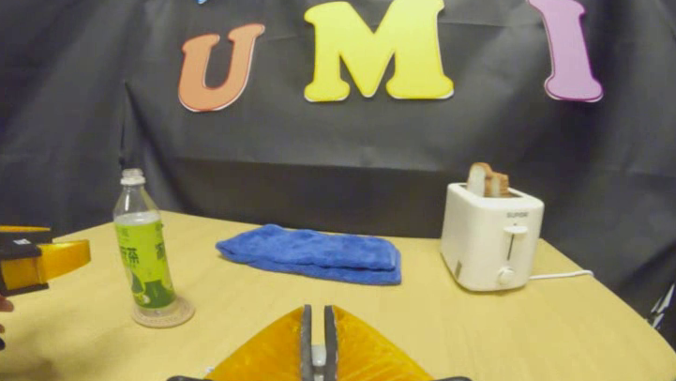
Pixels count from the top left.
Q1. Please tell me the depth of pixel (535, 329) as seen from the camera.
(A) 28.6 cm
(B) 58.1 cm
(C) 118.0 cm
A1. (A) 28.6 cm

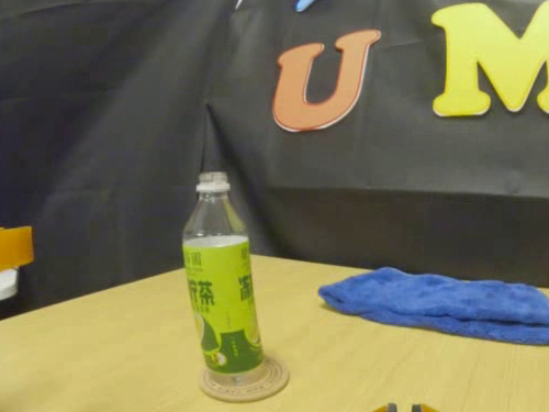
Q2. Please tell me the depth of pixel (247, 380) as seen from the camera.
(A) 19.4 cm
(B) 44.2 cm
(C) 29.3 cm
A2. (C) 29.3 cm

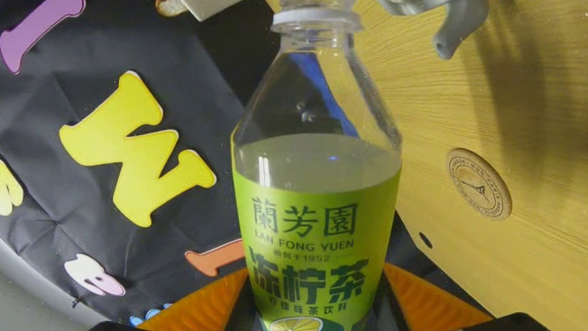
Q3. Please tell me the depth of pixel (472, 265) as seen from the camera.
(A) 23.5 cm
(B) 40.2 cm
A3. (B) 40.2 cm

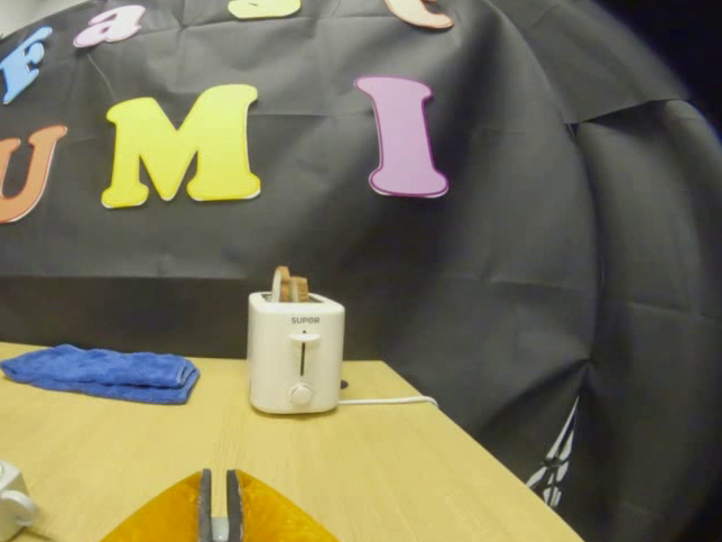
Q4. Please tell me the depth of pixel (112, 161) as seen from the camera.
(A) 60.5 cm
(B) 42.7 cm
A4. (A) 60.5 cm

